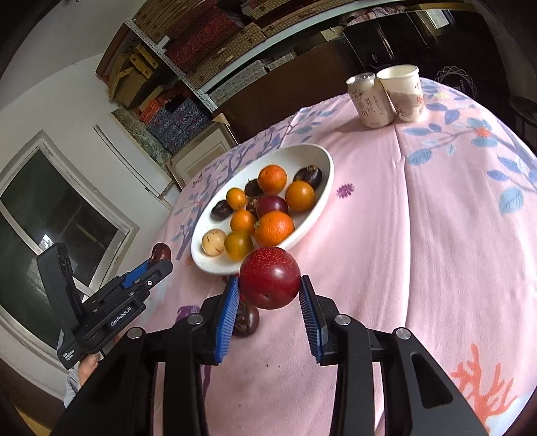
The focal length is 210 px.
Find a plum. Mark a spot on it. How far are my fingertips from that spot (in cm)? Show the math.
Where the fingertips would meet: pixel (271, 285), depth ≈ 12.9 cm
Plum: pixel (269, 282), depth ≈ 10.6 cm
Ahead = object depth - fingertip depth = 10.6 - 12.9 = -2.3 cm
Right of the fingertips ≈ -0.1 cm
Down from the fingertips ≈ -0.8 cm
Total distance = √(ahead² + right² + down²) = √((-2.3)² + (-0.1)² + (-0.8)²) = 2.4 cm
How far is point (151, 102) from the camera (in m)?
1.185
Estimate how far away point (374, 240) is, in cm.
18.3
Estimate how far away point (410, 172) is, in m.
0.195
